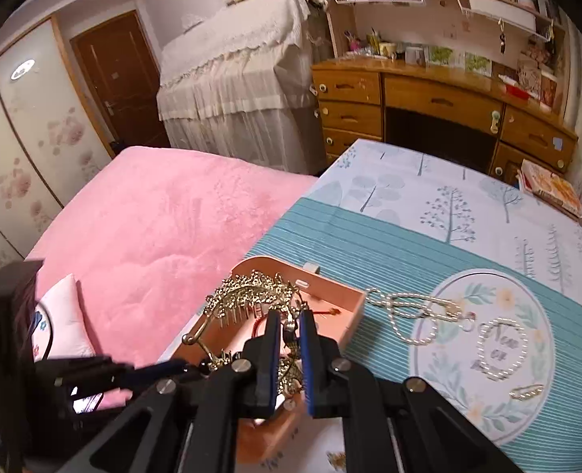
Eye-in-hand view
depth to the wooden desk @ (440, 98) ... 27.0 inches
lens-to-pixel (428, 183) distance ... 13.5 inches
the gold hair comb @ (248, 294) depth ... 5.2 inches
